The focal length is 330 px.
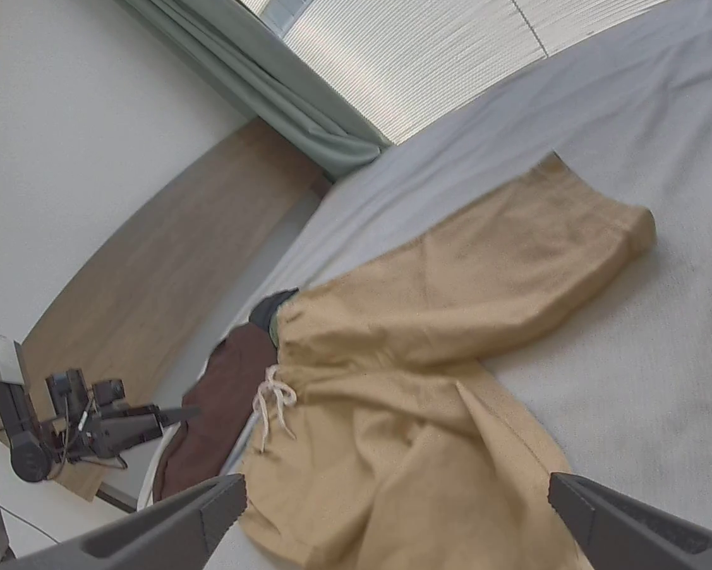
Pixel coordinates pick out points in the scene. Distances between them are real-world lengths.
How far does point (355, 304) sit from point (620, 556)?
41.3 centimetres

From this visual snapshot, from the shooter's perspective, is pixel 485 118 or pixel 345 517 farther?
pixel 485 118

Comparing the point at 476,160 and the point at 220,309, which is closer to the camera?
the point at 476,160

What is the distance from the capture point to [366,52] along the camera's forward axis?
1.09 meters

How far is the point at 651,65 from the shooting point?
0.33 meters

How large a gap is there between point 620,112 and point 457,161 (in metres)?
0.32

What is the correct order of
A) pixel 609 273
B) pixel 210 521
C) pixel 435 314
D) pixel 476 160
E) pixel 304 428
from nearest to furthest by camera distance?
pixel 210 521
pixel 609 273
pixel 435 314
pixel 304 428
pixel 476 160

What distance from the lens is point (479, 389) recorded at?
0.704 feet

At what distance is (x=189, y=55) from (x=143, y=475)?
5.186ft

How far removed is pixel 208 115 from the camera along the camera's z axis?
1.23m

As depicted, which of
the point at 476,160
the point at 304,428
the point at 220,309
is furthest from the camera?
the point at 220,309

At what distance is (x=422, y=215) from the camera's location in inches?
20.75

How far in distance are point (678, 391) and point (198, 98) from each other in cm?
161.3

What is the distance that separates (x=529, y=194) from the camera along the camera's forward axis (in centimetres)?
33.6

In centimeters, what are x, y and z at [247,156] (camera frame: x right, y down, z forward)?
(-44.6, -52.2, 127.7)

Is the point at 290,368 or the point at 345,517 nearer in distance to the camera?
the point at 345,517

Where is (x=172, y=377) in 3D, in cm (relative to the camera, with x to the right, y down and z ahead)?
(-56.0, 26.7, 90.3)

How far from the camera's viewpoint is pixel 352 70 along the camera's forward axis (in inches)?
45.69

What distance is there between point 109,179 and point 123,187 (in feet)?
0.19

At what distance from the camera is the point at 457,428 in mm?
196

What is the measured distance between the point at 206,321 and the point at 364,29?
1151 millimetres

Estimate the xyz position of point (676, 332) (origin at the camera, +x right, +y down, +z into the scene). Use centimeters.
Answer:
(18.3, 2.4, 13.4)

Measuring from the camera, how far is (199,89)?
1232 millimetres
